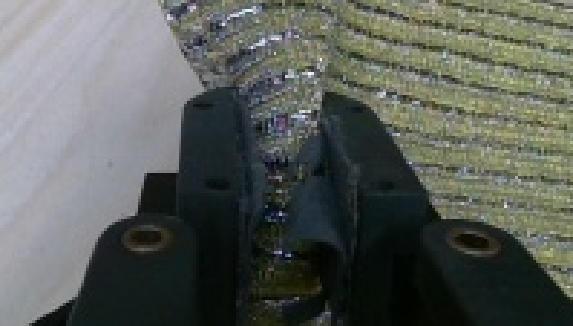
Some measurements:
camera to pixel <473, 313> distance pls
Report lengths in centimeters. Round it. approx. 6 cm
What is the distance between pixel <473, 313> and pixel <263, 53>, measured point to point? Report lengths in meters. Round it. approx. 0.06 m
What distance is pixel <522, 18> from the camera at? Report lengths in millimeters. approx. 145 mm
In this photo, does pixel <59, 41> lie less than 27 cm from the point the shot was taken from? yes
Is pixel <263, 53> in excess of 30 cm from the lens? no
